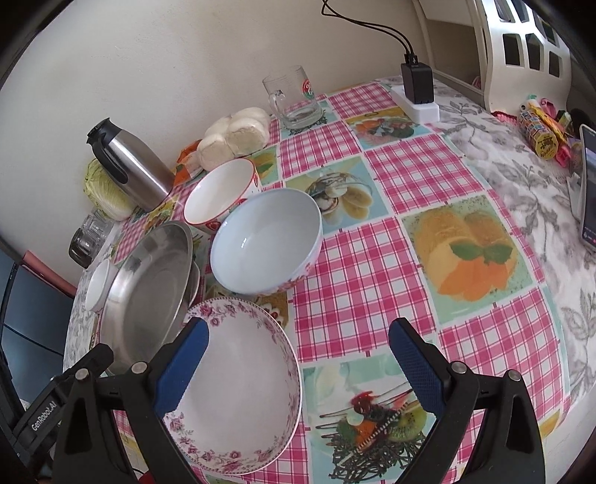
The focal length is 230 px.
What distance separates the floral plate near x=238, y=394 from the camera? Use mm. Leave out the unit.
187
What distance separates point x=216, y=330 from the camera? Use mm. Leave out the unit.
230
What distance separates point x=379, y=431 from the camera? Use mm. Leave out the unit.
132
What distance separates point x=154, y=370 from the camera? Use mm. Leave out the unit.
64
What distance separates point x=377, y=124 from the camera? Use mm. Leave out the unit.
313
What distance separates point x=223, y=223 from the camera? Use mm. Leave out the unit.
237
